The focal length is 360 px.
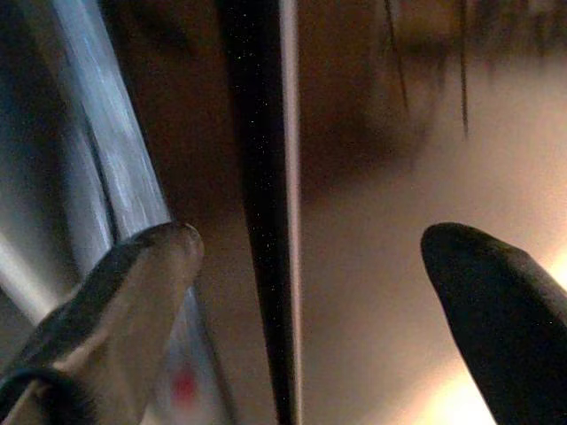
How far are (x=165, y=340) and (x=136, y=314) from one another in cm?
1.2

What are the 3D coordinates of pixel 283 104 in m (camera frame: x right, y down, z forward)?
(0.000, -0.033, 0.113)

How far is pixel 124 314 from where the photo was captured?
0.201 ft

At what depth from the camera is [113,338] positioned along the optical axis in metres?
0.060

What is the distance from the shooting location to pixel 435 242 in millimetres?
94

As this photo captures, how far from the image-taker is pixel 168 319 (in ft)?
0.258

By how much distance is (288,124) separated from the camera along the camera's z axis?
116 millimetres

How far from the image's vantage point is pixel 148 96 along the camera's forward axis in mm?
107

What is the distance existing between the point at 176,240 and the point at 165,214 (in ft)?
0.180

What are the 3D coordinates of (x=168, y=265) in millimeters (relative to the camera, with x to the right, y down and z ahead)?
(-25, 12, 78)

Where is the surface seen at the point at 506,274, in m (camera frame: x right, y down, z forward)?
(0.043, 0.013, 0.069)

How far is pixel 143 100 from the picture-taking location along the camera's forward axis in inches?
4.23

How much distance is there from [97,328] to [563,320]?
0.244 feet

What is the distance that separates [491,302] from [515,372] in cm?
1.3

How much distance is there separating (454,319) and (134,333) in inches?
2.77

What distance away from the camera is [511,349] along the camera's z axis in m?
0.066

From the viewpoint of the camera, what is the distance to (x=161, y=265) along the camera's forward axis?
2.92 inches
